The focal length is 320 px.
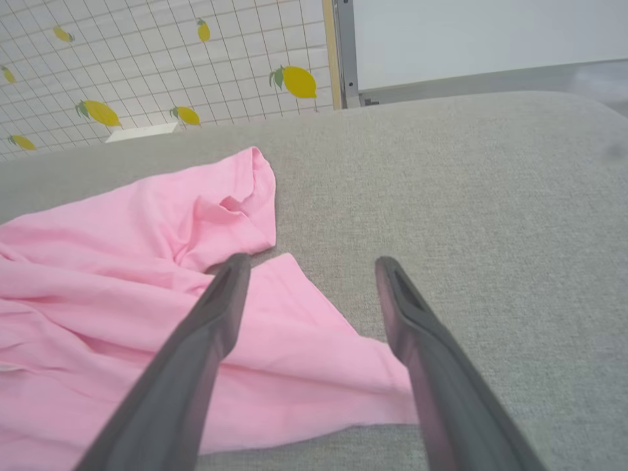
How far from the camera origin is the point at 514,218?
0.235 m

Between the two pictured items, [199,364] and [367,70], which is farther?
[367,70]

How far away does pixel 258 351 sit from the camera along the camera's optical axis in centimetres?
17.4

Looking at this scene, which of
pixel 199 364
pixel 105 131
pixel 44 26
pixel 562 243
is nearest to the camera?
pixel 199 364

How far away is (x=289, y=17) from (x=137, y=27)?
1.196 ft

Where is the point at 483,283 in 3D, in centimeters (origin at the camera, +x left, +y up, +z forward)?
(-10.4, -3.0, 20.3)

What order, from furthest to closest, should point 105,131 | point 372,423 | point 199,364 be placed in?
point 105,131
point 372,423
point 199,364

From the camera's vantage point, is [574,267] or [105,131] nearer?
[574,267]

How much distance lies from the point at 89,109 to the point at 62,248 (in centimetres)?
87.0

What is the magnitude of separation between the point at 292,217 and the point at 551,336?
18.2 cm

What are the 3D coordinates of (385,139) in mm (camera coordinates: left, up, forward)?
(-72, 96, 325)

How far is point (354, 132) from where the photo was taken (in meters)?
0.343

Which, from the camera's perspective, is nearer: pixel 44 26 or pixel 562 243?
pixel 562 243

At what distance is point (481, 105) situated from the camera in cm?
35.4

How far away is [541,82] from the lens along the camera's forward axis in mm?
952

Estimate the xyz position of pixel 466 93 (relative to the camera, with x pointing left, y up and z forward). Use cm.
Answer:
(-46.0, 42.6, 98.2)

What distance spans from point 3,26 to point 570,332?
120.2cm

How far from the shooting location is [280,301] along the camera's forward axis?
7.91 inches

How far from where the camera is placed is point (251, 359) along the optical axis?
0.172m

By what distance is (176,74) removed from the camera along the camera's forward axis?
0.816 m

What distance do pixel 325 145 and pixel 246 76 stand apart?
0.606 m

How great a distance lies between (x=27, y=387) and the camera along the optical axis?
0.607ft

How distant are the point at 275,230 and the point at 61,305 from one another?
0.501 feet
